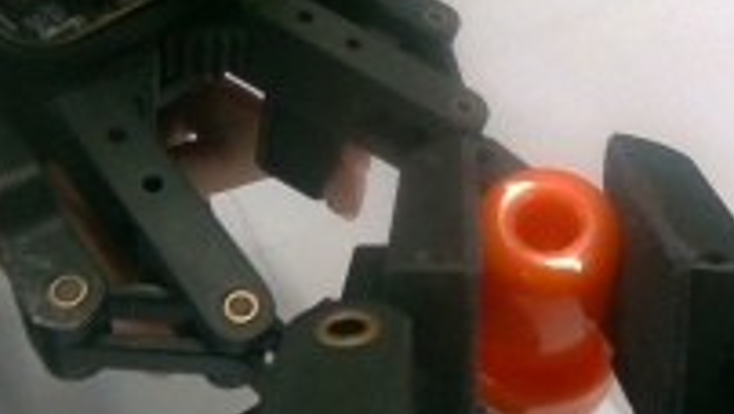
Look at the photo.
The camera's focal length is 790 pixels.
Find the distance between the surface at (717,19) and the camera.
(a) 14.6 inches (b) 7.1 inches
a
distance camera the surface at (67,168)
(a) 4.7 inches (b) 0.7 inches (c) 2.5 inches (d) 1.3 inches
a
How far from the surface at (179,408) is the surface at (67,168)?
(a) 5.5 inches (b) 9.7 inches
a
distance the surface at (535,81) and the surface at (394,343)
(a) 18.5 inches (b) 12.0 inches
b
